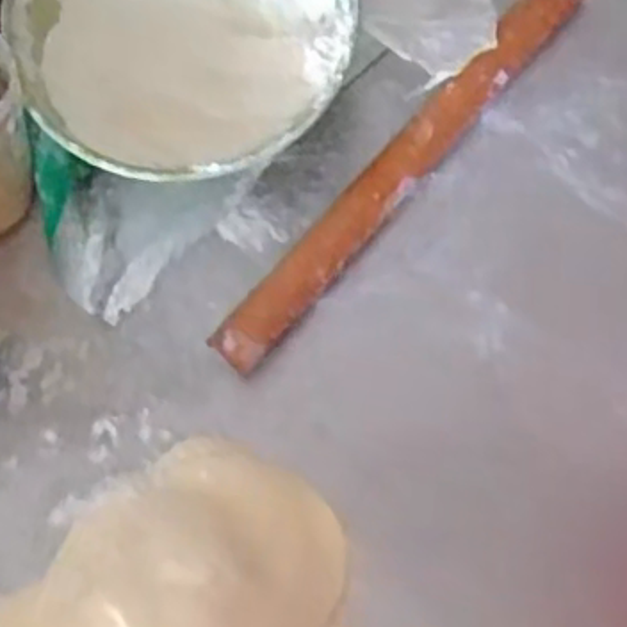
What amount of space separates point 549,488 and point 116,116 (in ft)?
0.914

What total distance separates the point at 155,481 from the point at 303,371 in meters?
0.088

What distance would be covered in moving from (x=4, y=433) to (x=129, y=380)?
67 mm

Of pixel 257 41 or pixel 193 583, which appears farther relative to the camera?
pixel 257 41

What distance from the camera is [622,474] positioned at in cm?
49.4

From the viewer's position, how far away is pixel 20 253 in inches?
20.82

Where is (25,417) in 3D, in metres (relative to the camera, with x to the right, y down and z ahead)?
(-0.143, 0.052, 0.520)

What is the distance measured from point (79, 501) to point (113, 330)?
0.282 ft

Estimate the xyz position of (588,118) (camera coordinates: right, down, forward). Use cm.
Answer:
(15.0, -10.6, 54.6)

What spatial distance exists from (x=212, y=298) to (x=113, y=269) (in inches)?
2.12

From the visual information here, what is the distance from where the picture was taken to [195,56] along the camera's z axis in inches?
20.91

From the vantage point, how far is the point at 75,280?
0.538 meters

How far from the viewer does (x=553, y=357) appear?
1.678 feet

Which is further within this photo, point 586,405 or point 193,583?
point 586,405

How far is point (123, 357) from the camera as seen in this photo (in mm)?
524

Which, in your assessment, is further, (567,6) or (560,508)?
(567,6)

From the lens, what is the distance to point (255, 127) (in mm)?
507

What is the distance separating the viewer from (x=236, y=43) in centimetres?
53.5

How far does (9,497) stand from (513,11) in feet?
1.175

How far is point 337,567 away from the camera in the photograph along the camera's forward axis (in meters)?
0.480

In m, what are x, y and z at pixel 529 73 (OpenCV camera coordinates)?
(0.117, -0.130, 0.545)
